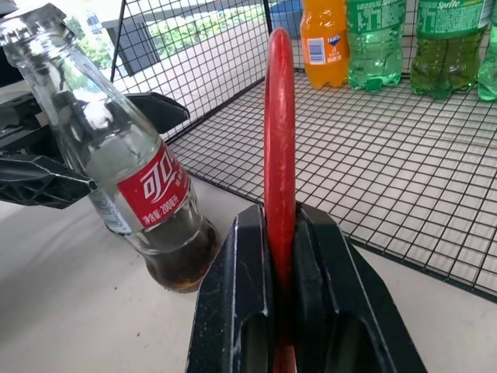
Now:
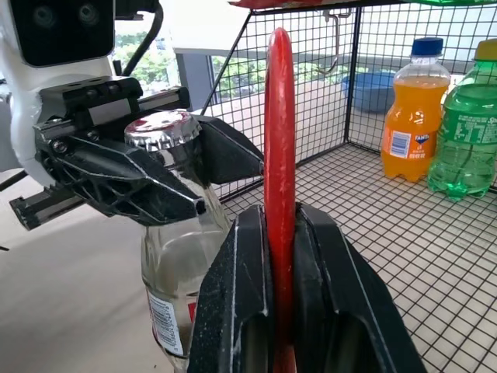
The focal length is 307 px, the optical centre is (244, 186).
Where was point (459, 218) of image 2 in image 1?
[379, 107]
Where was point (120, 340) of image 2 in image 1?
[81, 279]
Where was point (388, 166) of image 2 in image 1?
[313, 77]
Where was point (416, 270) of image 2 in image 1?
[341, 156]
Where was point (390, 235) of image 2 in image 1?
[318, 134]
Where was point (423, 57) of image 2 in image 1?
out of view
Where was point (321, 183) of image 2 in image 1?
[255, 108]
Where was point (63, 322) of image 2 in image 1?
[26, 280]
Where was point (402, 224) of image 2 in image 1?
[329, 123]
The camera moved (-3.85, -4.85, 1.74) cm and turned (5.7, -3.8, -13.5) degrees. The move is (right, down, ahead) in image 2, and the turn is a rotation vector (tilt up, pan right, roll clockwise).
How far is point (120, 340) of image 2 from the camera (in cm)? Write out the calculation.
In image 1: (81, 279)
Lens distortion: small
With the camera's turn undone = (81, 279) rotated by (-5.7, 3.8, 13.5) degrees = (81, 271)
Disparity in y = 271 - 340 = -69 px
Pixels from centre = 271 - 186 = 85 px
Depth = (focal length * move down - pixels from centre * move ahead) / disparity = (307 * (-4.85) - 85 * 1.74) / (-69) = (-1488.95 - 147.9) / (-69) = -1636.85 / (-69) = 23.7 cm
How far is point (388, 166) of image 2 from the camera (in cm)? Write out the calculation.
In image 1: (313, 77)
Lens distortion: small
With the camera's turn undone = (313, 77) rotated by (-5.7, 3.8, 13.5) degrees = (352, 129)
Disparity in y = 129 - 166 = -37 px
Pixels from centre = 129 - 186 = -57 px
Depth = (focal length * move down - pixels from centre * move ahead) / disparity = (307 * (-4.85) - (-57) * 1.74) / (-37) = (-1488.95 - (-99.18)) / (-37) = -1389.77 / (-37) = 37.6 cm
